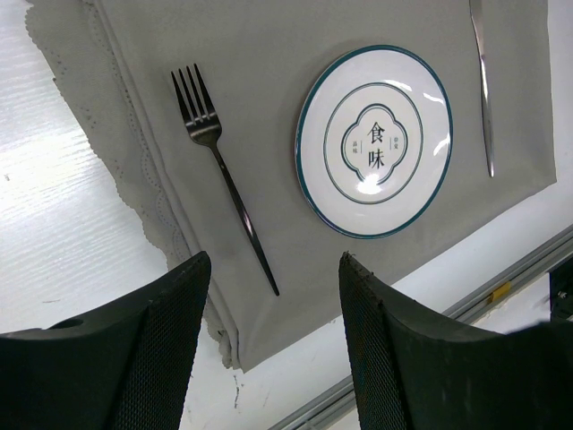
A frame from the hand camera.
How far back from the lens is the fork @ (224, 175)? Reply in plain English. Answer: Somewhere near 29.4 cm.
How far back from the lens is the surface at (311, 81)? Reply in plain English. Answer: Somewhere near 30.8 cm.
How far back from the lens is the surface at (407, 372)? Reply in plain English. Answer: Somewhere near 6.3 cm.
How far back from the lens is the surface at (263, 383)? Reply in plain English. Answer: Somewhere near 37.5 cm.
How far back from the lens is the surface at (147, 245)? Reply in plain English. Answer: Somewhere near 29.3 cm.
How far back from the lens is the surface at (343, 339)? Reply in plain English. Answer: Somewhere near 40.5 cm.
